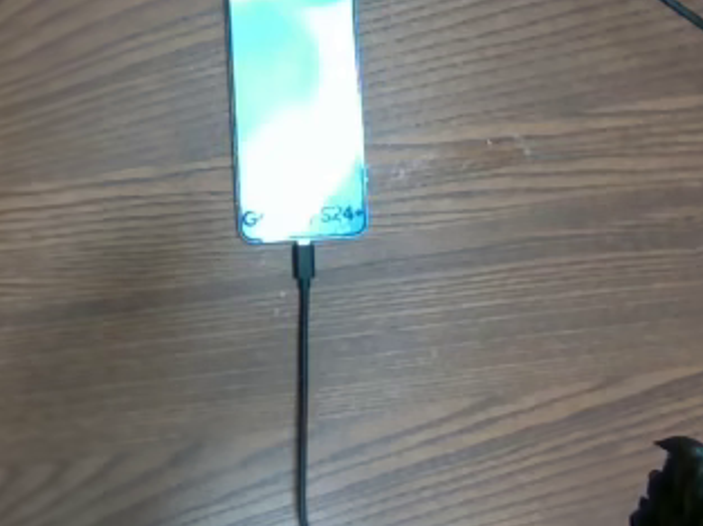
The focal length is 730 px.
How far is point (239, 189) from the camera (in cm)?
42.6
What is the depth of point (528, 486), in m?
0.44
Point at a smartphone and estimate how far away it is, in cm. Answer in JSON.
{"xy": [295, 68], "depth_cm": 42.5}
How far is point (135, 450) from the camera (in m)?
0.43
